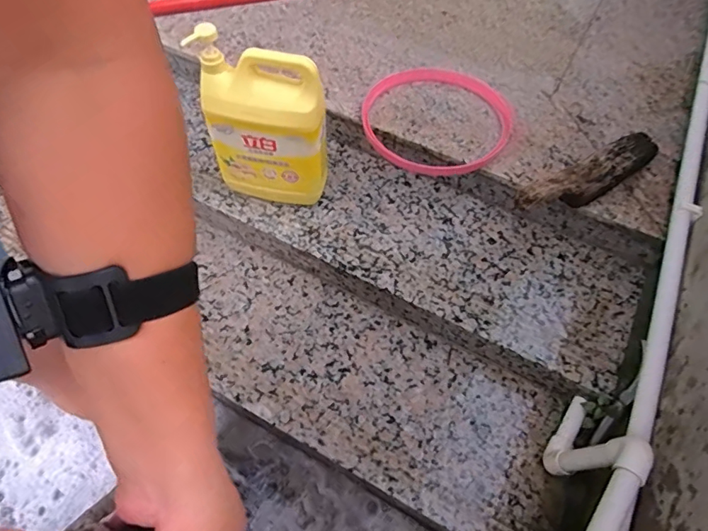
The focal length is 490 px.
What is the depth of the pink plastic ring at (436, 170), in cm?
86.2
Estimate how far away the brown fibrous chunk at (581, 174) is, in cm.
76.0
